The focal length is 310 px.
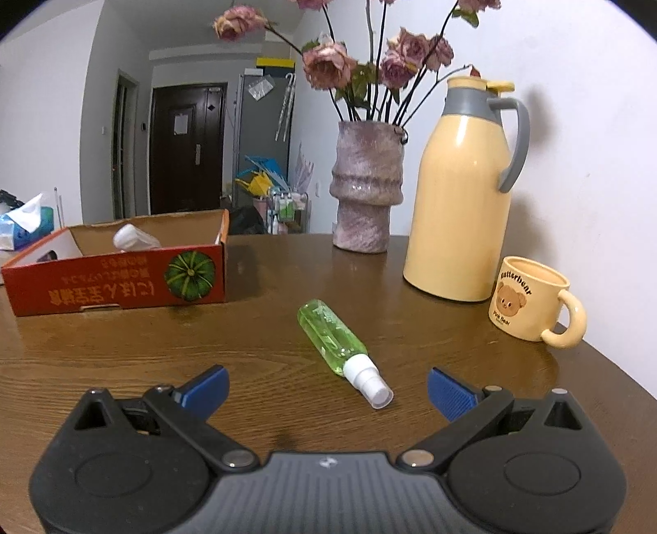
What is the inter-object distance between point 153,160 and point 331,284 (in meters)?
4.706

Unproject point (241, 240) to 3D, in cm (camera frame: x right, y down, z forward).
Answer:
(-17.5, -11.3, 58.4)

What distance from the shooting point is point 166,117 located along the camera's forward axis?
11.439ft

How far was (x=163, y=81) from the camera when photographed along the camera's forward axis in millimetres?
3192

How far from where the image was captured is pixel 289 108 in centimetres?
254.7

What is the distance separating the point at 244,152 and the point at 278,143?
1.135 ft

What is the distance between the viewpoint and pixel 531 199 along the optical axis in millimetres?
443

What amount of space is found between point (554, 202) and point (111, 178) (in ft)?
12.264

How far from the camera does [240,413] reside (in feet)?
0.640

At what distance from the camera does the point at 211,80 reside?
3437 mm

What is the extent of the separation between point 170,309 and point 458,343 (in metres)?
0.317

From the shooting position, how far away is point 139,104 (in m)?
2.940

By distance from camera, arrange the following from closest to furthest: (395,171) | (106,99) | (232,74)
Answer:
(395,171)
(106,99)
(232,74)

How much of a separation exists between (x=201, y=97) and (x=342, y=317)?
4.751 metres

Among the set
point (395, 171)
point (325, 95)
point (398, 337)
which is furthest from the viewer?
point (325, 95)

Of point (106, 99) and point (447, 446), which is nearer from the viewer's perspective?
point (447, 446)

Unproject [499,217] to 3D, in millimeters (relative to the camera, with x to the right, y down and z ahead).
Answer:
(220, -102, 343)

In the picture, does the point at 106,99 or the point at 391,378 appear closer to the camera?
the point at 391,378

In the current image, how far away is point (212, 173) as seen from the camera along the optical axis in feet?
13.519

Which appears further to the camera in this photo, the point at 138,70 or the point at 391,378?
the point at 138,70

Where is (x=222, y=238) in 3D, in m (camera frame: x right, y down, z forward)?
(-0.121, -0.066, 0.327)

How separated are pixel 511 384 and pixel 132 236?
375mm

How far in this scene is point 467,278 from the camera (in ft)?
1.227
